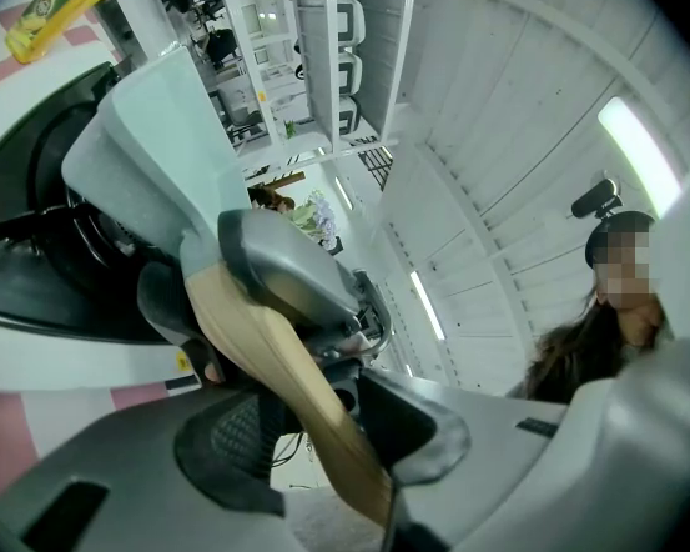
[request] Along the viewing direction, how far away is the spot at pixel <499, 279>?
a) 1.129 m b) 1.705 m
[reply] b
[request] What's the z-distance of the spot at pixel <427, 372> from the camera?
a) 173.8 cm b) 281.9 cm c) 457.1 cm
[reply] c
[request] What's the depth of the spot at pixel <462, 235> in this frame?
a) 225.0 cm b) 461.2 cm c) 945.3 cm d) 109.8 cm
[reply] a
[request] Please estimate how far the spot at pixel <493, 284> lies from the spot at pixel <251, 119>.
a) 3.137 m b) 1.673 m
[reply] a
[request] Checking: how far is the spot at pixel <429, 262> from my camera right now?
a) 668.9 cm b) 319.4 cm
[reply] b
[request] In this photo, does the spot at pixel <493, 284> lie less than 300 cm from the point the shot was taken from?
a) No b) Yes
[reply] b
